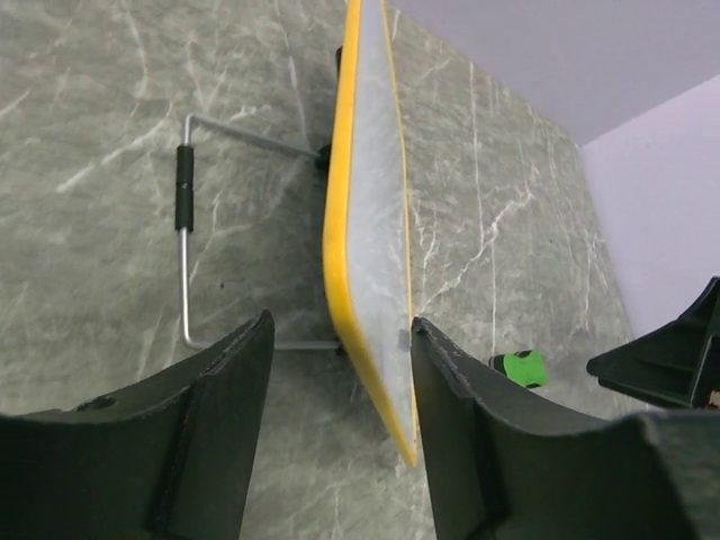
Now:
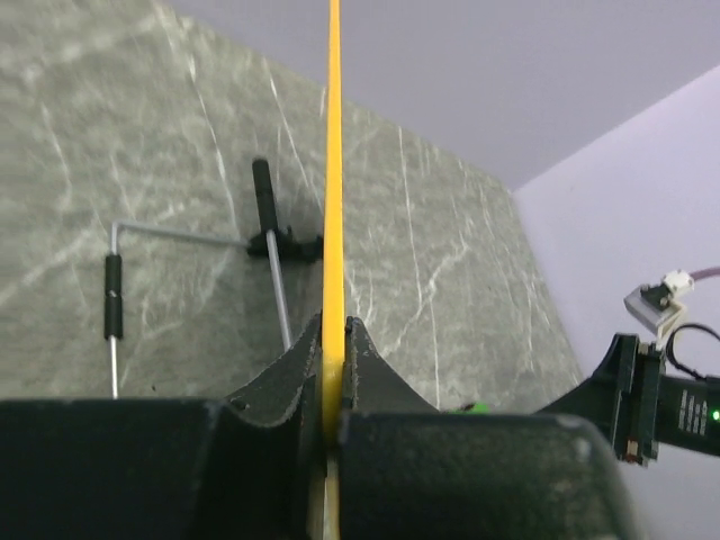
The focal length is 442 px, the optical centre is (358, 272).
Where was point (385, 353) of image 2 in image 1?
[445, 288]
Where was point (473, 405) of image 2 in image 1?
[527, 353]
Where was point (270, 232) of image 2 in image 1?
hidden
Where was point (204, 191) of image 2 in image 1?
[275, 98]
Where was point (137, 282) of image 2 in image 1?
[209, 179]
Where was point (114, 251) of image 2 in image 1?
[186, 142]
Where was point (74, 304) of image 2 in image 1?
[149, 191]
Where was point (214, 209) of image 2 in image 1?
[285, 118]
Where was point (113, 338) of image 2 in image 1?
[184, 230]
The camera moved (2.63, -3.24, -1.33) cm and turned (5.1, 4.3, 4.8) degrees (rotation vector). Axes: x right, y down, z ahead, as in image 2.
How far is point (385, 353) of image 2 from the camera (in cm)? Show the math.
In image 1: (445, 288)
Lens distortion: small
Corrected for the turn = (445, 288) rotated by (-5.1, -4.3, -4.8) degrees = (414, 321)
Shift in y = 321 − 353 = -32 px
Pixels from centre = 321 − 272 = 49 px
Depth = (focal length × move down − pixels from centre × move ahead) / shift = (442 × (-3.24) − 49 × (-1.33)) / (-32) = (-1432.08 − (-65.17)) / (-32) = -1366.91 / (-32) = 42.7 cm
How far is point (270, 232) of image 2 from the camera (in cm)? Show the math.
In image 1: hidden, so can't triangulate
Depth ≈ 36.2 cm
